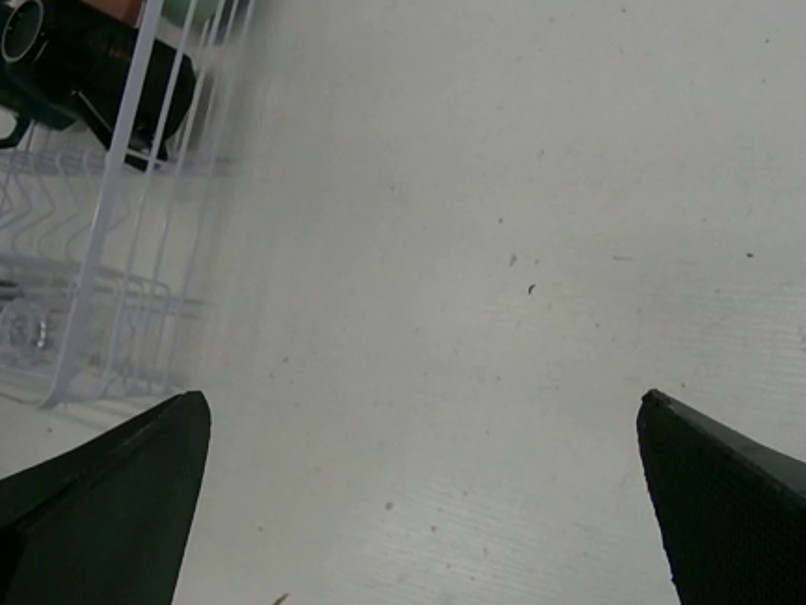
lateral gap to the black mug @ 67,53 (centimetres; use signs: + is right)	-23.2
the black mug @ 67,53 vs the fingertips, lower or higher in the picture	higher
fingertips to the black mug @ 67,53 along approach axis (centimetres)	34.1
